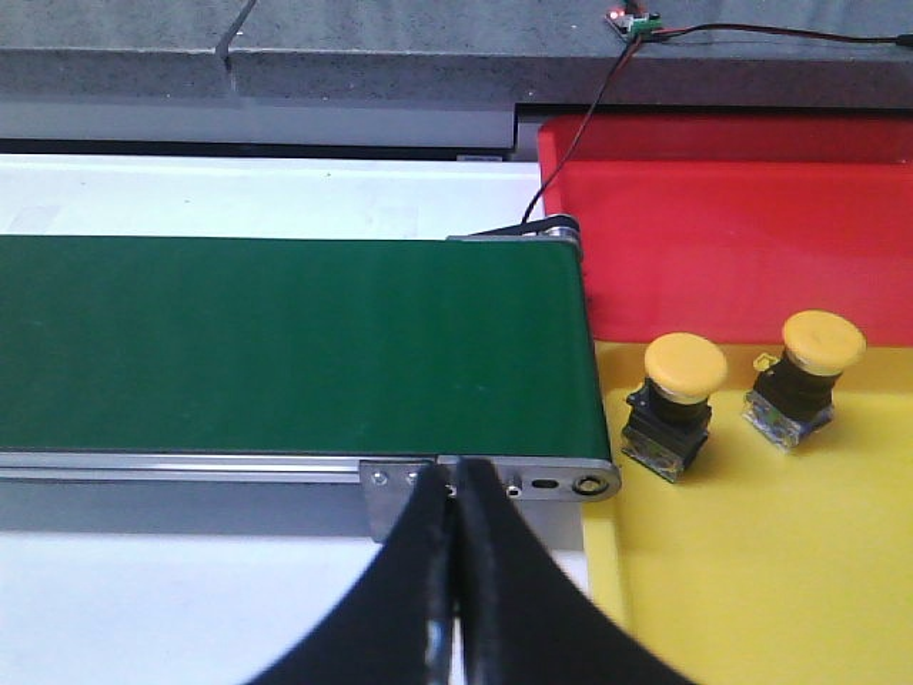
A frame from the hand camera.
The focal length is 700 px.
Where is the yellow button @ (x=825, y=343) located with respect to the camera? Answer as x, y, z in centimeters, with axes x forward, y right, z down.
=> (34.7, 18.3, 0.8)
